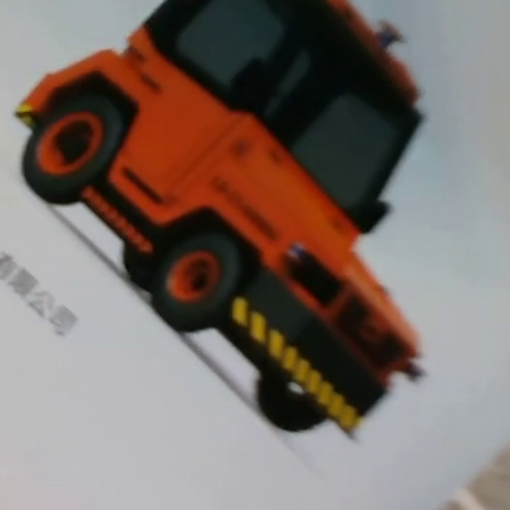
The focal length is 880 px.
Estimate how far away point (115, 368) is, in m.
0.17
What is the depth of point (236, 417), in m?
0.17
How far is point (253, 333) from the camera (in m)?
0.17
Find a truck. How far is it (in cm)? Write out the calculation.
Position in the image: (237, 140)
Edge pixels: (153, 306), (397, 59)
Span in the image = √((397 - 153)² + (306 - 59)²) = 347 px
Actual span ≈ 6.7 cm
Distance from the camera = focal length × actual span / span in the image = 880 × 6.7 / 347 = 17.0 cm
